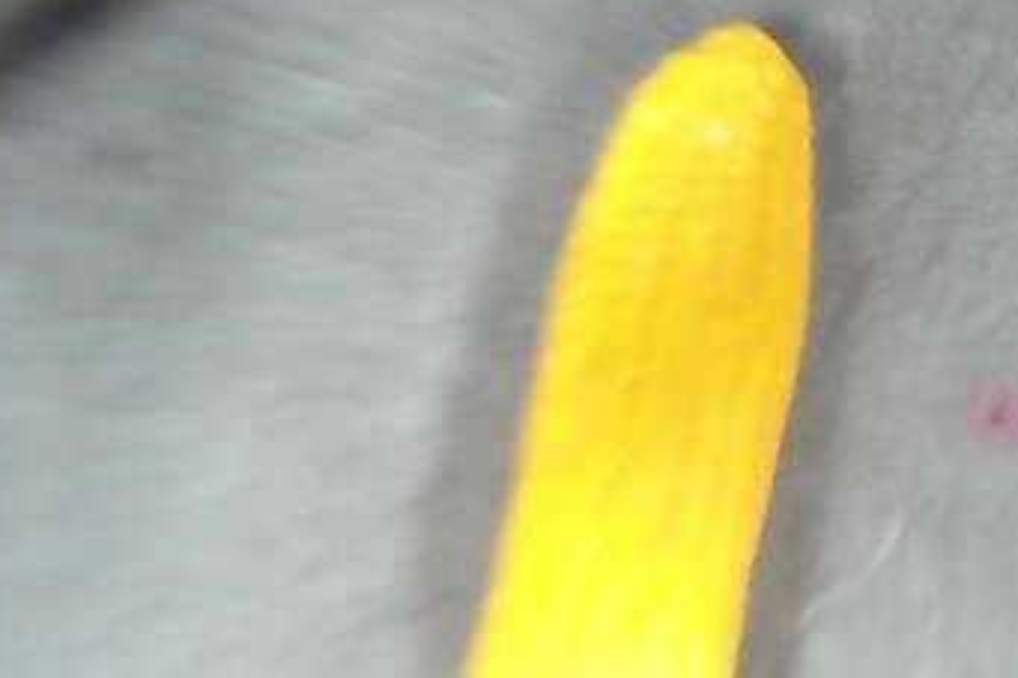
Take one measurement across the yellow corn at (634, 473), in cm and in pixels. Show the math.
Physical span ≈ 3.9 cm
Endpoints: (520, 452), (767, 499)
Span in pixels = √((767 − 520)² + (499 − 452)²) = 251 px
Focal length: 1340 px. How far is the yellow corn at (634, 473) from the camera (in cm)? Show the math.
Depth = focal length × physical span ÷ span in pixels = 1340 × 3.9 ÷ 251 = 20.8 cm
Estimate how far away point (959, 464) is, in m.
0.225
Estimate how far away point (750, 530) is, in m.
0.205
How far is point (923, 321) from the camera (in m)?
0.226
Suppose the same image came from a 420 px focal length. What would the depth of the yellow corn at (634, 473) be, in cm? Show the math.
Depth = focal length × physical span ÷ span in pixels = 420 × 3.9 ÷ 251 = 6.5 cm
